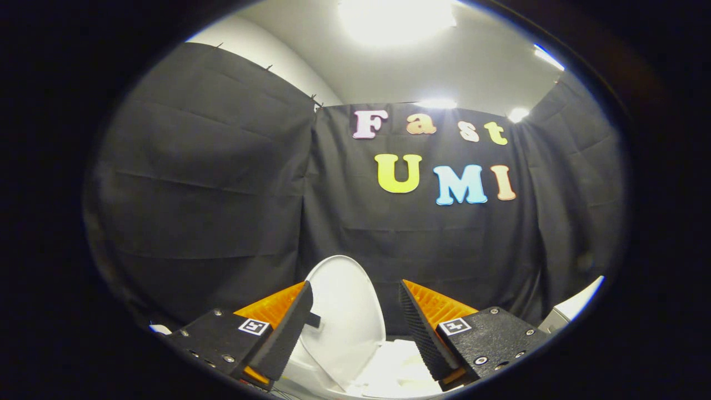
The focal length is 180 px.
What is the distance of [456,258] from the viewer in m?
0.998

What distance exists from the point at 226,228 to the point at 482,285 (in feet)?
4.977

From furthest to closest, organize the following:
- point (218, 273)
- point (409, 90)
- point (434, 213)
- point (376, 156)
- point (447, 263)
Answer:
point (409, 90), point (376, 156), point (434, 213), point (447, 263), point (218, 273)

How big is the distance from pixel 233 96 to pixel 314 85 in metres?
1.868

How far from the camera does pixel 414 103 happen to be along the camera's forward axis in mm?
1451

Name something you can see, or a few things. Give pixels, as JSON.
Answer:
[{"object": "white toilet lid", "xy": [347, 311]}]

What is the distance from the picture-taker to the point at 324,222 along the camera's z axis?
1.147 metres

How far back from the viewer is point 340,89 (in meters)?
2.555

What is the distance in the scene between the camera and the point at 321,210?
3.837 feet

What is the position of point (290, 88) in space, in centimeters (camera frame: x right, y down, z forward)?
(-57.3, -111.4, 108.9)

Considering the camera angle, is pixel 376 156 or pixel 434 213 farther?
pixel 376 156

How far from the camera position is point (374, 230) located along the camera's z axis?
1138mm

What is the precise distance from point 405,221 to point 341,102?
3.006m

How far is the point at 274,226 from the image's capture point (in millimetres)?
959

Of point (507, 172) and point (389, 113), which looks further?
point (389, 113)

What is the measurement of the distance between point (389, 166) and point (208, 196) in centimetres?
114.7

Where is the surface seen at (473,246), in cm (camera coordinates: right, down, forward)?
(73.4, 29.0, 99.8)

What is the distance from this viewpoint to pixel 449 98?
6.864 feet
